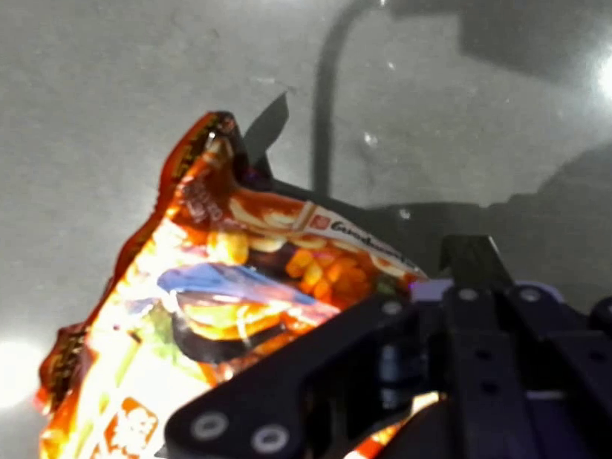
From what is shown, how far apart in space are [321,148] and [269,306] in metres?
0.069

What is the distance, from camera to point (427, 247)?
0.192 m

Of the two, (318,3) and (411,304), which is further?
(318,3)

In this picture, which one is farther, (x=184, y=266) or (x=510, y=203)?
(x=510, y=203)

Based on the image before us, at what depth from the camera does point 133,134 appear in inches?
7.88

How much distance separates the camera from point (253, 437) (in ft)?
0.284

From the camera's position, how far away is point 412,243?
193 millimetres

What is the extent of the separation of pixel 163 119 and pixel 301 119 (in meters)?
0.048

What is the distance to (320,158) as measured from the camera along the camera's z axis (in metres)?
0.193

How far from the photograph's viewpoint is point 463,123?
0.603ft

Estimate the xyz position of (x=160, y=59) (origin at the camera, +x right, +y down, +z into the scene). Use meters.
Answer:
(-0.050, -0.059, 0.195)

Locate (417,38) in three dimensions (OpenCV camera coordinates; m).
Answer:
(0.038, -0.065, 0.182)

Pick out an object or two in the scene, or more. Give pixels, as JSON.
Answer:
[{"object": "packet", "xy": [193, 305]}]

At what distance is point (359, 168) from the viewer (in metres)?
0.191

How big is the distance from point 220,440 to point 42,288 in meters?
0.153

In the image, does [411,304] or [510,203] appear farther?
[510,203]

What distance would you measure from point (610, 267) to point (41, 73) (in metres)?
0.212

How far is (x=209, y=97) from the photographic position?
0.639 feet
